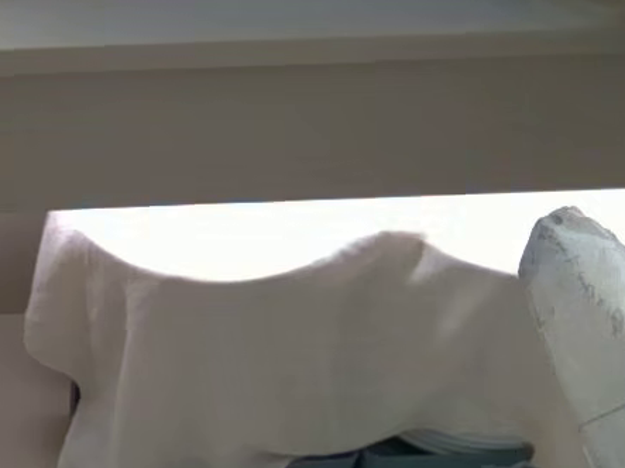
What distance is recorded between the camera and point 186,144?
0.502 m

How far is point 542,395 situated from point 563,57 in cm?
36.3

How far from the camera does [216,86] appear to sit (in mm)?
483

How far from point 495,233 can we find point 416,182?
0.770 ft

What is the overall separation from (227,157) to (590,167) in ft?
0.674

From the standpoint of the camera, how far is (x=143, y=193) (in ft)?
1.705

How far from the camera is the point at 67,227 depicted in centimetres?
74.5

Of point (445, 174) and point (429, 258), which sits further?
point (429, 258)

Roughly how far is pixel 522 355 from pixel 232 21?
415 millimetres

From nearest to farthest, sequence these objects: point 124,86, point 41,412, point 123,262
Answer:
point 124,86 → point 123,262 → point 41,412

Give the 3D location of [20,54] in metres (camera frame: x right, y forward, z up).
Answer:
(-0.144, 0.446, 0.090)

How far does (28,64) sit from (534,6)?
0.858 feet

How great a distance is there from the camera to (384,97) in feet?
1.664

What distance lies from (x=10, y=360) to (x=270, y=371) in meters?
0.337

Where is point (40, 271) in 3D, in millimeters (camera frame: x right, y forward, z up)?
(-234, 774, -31)

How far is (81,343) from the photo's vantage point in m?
0.798

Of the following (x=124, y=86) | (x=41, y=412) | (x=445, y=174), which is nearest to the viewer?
(x=124, y=86)

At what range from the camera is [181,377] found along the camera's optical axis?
0.745 m

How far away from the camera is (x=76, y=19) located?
47.3 centimetres

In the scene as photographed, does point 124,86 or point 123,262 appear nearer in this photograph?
point 124,86

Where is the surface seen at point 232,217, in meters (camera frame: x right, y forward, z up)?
(-0.067, 0.764, 0.014)

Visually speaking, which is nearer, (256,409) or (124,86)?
(124,86)

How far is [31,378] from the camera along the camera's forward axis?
0.917 meters
